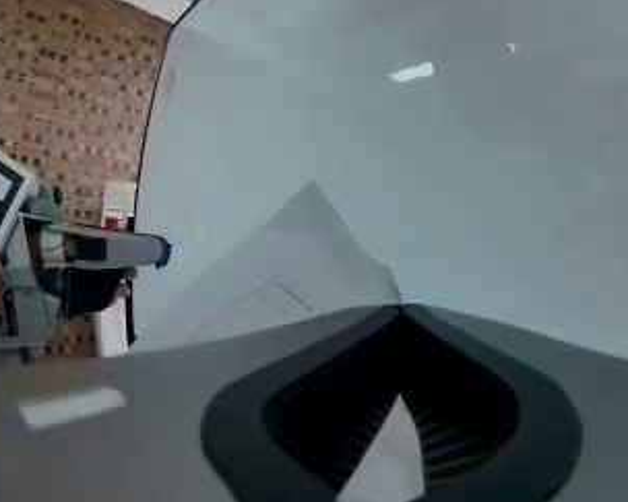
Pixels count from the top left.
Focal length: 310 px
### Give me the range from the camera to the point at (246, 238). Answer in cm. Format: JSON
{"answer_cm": 39.2}

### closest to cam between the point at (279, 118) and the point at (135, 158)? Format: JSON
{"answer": "point at (279, 118)"}

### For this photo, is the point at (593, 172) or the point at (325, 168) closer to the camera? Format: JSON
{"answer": "point at (593, 172)"}

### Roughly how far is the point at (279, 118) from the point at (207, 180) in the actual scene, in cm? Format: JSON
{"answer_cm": 19.4}

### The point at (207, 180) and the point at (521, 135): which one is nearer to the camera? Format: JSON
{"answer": "point at (521, 135)"}

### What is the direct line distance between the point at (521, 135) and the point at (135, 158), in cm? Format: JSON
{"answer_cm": 229.8}

